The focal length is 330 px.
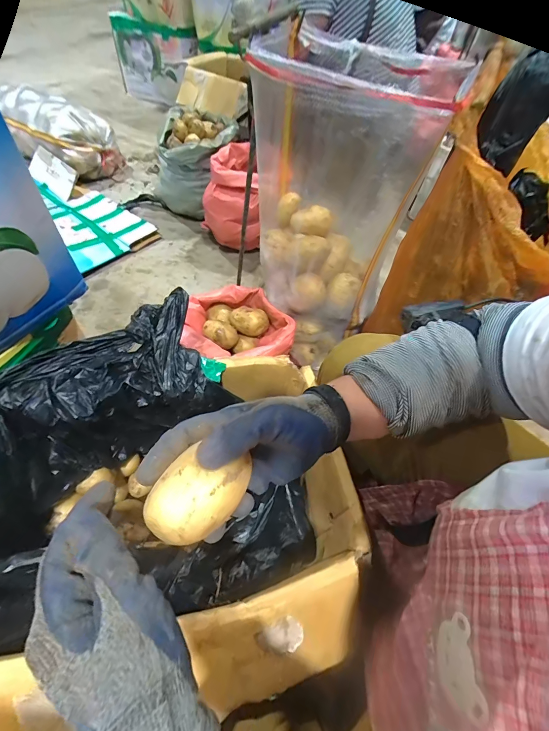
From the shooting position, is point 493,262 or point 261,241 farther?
point 261,241

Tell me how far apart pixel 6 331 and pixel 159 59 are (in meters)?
2.190

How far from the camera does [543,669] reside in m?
0.162

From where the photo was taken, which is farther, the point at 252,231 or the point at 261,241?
the point at 252,231

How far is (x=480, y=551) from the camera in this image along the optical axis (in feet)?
0.753

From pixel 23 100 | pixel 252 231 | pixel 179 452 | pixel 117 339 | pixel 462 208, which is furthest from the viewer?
pixel 23 100

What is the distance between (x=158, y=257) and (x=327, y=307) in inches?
30.79

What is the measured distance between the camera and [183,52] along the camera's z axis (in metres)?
1.767

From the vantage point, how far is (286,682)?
1.263 feet

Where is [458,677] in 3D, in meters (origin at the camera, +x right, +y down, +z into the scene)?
(0.116, 0.198, 0.207)

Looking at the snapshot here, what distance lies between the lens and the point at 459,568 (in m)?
0.240

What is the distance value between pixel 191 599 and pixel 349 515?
27.7 cm

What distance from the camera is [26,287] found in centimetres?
46.7

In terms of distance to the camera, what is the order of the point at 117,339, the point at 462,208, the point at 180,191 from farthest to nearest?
the point at 180,191, the point at 117,339, the point at 462,208

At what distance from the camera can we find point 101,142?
4.606 ft

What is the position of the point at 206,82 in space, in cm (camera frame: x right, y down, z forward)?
(-25.5, -106.7, 123.4)

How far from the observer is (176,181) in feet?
3.966

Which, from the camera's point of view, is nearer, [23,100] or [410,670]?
[410,670]

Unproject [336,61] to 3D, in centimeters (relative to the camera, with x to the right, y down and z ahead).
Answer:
(10.0, -48.6, 52.4)

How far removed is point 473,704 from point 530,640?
0.054 meters

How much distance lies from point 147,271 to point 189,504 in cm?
112.0

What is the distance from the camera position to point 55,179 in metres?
1.345

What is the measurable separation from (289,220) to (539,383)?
0.621 meters
